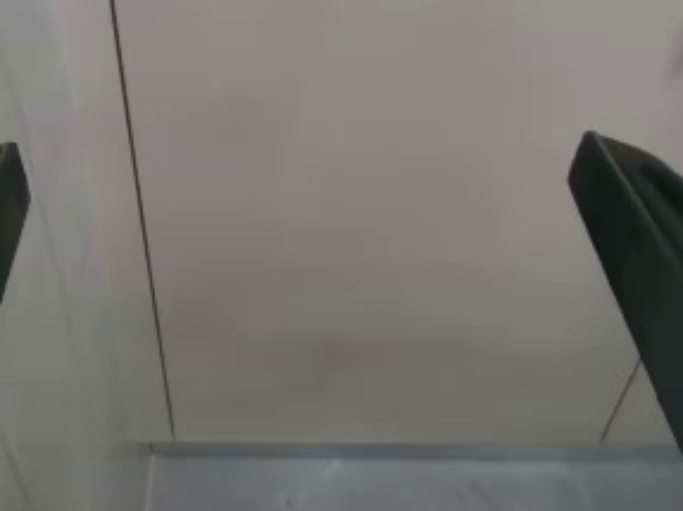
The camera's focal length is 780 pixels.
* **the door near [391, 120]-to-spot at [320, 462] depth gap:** 10 in
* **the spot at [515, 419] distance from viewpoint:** 34 in
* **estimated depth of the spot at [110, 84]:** 21 in
